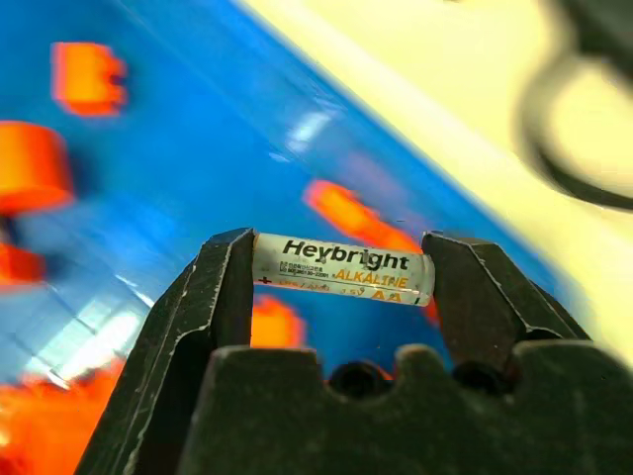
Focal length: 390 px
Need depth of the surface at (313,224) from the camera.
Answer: 18.7 cm
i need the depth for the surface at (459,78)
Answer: 22.5 cm
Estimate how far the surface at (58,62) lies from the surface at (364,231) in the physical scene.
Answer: 17.5 cm
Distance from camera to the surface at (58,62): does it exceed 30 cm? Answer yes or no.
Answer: no
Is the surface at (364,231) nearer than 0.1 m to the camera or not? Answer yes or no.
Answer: no
